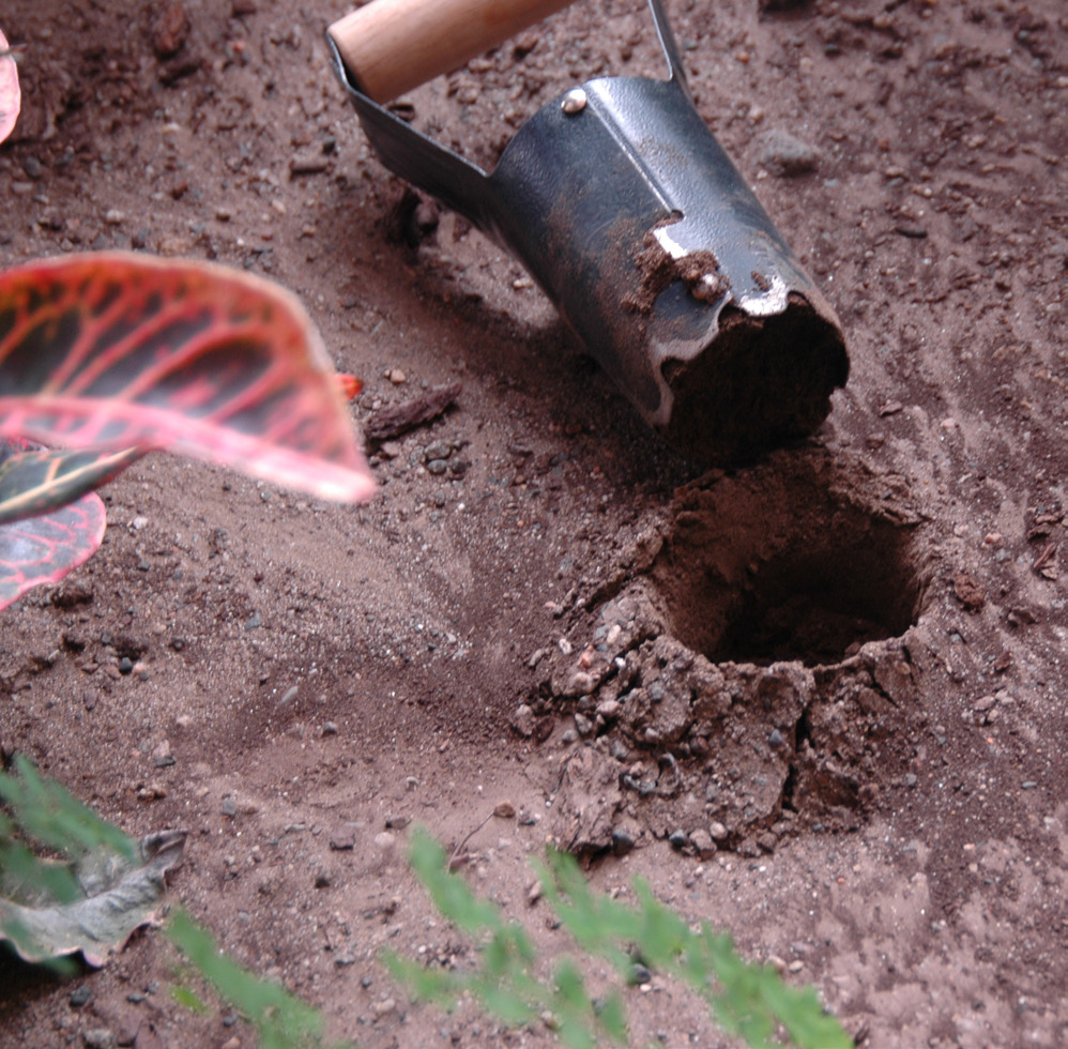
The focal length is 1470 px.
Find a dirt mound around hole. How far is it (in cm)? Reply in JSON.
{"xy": [728, 666], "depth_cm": 33.5}
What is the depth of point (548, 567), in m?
0.37
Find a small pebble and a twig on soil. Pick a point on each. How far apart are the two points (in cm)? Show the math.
Small pebble: pixel (786, 153), depth: about 43.9 cm
Twig on soil: pixel (410, 413), depth: about 40.1 cm
Difference in the image plane: about 13.6 cm
Depth difference = 43.9 - 40.1 = 3.8 cm
Total distance = sqrt(difference in the image plane^2 + depth difference^2) = sqrt(13.6^2 + 3.8^2) = 14.1 cm
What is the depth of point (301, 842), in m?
0.32
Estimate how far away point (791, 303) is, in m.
0.35
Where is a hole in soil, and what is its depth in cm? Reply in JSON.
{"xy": [790, 564], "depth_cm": 38.0}
